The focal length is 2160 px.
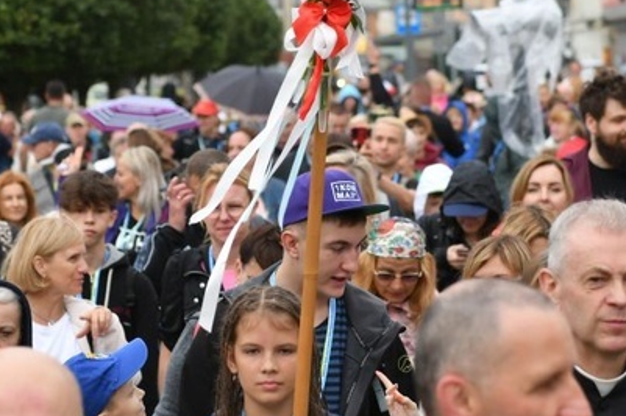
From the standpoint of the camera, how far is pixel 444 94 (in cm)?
2831

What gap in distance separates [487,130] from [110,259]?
25.5ft

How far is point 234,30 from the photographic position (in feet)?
243

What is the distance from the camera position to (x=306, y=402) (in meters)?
5.53

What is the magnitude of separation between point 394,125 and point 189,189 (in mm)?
3151

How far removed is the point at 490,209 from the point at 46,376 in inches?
250

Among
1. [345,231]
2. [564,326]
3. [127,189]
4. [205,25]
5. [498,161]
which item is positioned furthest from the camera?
[205,25]

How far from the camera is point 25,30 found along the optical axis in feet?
126

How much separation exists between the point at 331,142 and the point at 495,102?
491 centimetres

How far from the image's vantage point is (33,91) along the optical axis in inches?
1636

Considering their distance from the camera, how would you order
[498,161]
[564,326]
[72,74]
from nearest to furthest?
[564,326] < [498,161] < [72,74]

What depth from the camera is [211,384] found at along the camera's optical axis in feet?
22.6

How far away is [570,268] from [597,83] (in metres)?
5.70

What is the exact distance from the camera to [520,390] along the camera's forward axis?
12.3 ft

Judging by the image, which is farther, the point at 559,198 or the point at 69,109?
the point at 69,109

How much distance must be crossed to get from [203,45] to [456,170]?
163 ft

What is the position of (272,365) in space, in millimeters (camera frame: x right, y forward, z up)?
(-112, 5959, -435)

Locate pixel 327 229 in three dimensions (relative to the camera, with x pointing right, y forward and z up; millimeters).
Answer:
(45, 6884, -70)

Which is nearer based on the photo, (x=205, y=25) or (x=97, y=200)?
(x=97, y=200)

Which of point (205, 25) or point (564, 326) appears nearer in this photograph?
point (564, 326)

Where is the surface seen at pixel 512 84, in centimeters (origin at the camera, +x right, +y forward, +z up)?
(164, 1774, 101)

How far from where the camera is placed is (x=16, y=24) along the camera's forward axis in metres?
38.5

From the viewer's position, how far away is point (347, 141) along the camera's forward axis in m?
13.2
